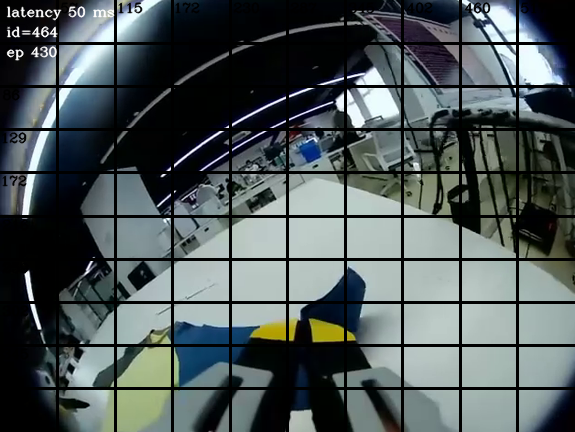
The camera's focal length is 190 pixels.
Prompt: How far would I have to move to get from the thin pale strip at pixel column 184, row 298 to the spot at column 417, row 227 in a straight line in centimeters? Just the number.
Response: 60.8

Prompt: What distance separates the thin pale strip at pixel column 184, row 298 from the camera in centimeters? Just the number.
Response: 48.2

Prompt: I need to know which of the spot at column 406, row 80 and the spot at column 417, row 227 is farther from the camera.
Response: spot at column 406, row 80

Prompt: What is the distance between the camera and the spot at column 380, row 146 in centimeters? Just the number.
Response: 190.2

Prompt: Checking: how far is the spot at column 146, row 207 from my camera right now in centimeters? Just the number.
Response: 274.9

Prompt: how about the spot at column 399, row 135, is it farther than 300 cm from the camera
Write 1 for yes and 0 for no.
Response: 0

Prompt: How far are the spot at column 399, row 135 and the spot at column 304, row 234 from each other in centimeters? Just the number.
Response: 210.0

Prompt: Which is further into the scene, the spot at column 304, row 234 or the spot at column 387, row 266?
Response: spot at column 304, row 234

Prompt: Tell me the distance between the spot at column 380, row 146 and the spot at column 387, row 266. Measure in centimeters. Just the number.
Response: 209.8

